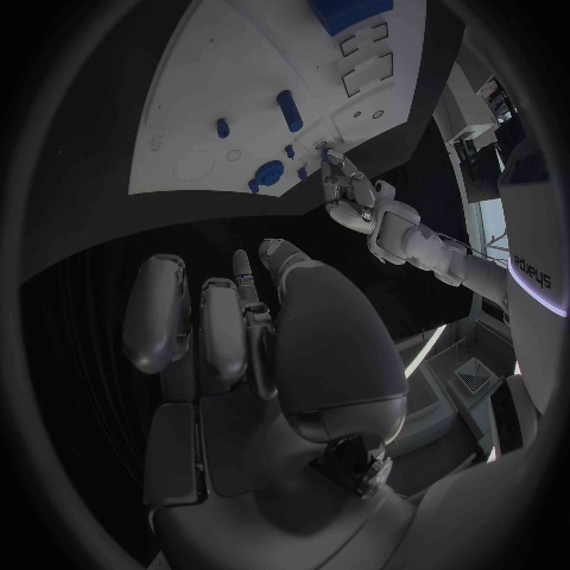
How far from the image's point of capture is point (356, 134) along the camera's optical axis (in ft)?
0.90

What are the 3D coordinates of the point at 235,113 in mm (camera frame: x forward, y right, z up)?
(145, -53, 162)

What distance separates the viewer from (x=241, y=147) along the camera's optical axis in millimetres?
219

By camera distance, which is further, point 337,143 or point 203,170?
point 337,143

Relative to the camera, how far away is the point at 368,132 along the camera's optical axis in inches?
10.71

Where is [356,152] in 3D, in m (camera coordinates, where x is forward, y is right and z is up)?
(0.360, 0.213, 0.293)

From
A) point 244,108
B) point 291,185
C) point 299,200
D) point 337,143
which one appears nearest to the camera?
point 244,108

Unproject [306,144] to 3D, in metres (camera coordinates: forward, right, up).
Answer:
(0.274, 0.054, 0.224)

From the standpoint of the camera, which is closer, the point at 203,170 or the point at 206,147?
the point at 206,147

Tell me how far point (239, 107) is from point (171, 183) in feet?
0.52

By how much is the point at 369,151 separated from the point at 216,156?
42.7cm

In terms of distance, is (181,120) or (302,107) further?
(302,107)

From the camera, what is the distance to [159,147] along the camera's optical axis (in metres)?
0.14

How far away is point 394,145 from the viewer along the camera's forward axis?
357mm

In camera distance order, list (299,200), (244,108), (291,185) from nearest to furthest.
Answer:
1. (244,108)
2. (291,185)
3. (299,200)

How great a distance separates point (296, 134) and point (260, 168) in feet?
0.32

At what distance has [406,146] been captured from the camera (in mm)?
375

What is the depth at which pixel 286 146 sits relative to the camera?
263mm

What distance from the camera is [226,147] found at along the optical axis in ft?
0.69

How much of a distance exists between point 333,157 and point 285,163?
0.10m

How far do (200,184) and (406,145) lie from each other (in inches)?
25.02

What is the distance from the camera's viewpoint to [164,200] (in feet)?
0.80

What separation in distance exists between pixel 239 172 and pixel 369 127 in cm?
29.5
